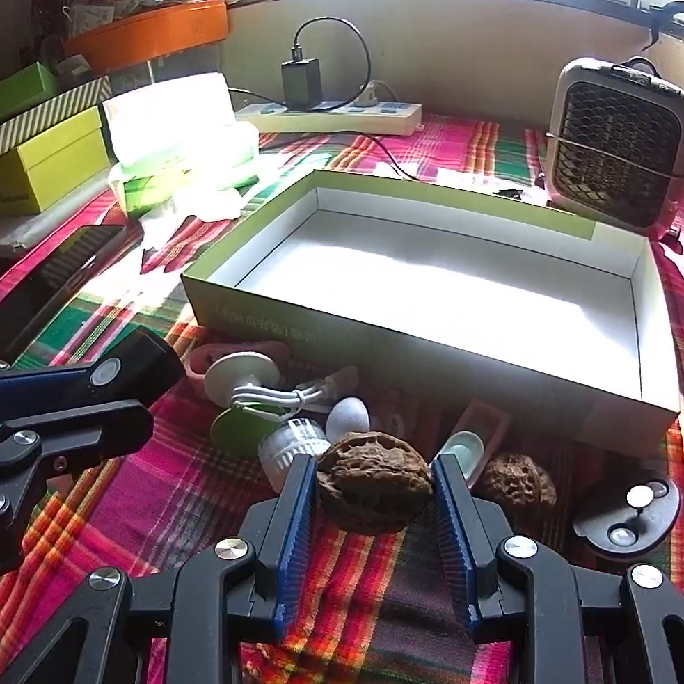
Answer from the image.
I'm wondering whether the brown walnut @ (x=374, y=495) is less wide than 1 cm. Nope
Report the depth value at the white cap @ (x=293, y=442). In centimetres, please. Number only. 14.7
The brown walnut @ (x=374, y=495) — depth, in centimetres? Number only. 10.2
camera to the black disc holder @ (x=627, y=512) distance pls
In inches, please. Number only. 5.1
